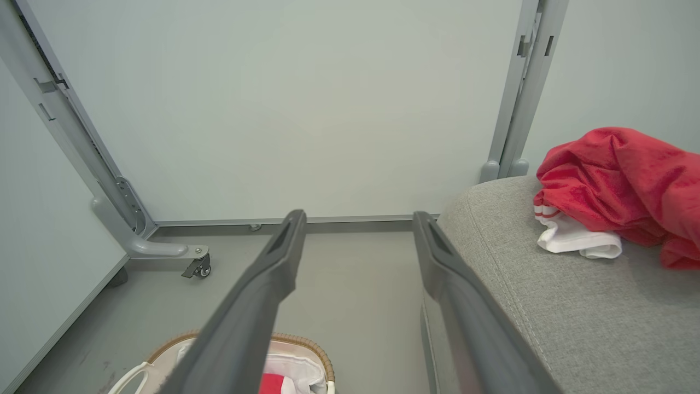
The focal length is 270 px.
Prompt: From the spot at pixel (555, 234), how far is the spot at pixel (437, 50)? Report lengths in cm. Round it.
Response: ~42cm

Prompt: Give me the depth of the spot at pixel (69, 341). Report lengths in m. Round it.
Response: ~0.59m

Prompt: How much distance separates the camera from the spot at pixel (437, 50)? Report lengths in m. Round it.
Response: ~0.53m

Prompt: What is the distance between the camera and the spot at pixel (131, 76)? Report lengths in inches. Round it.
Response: ~23in

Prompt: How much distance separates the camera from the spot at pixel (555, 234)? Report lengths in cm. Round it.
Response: ~26cm

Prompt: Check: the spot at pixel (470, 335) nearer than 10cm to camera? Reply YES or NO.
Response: YES

